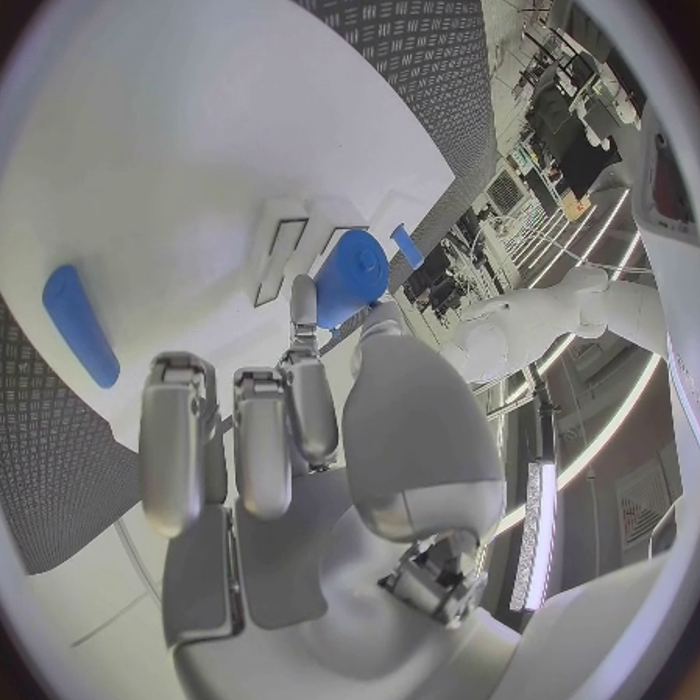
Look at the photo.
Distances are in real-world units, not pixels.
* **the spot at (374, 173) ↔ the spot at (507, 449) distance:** 272.6 cm.
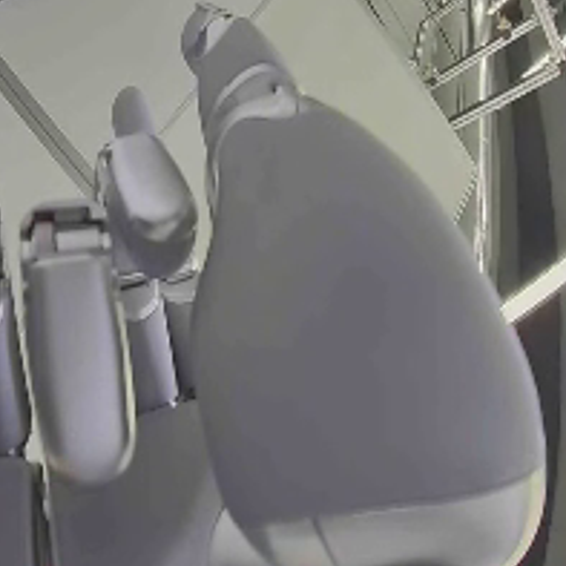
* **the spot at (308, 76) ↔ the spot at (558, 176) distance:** 189.0 cm.
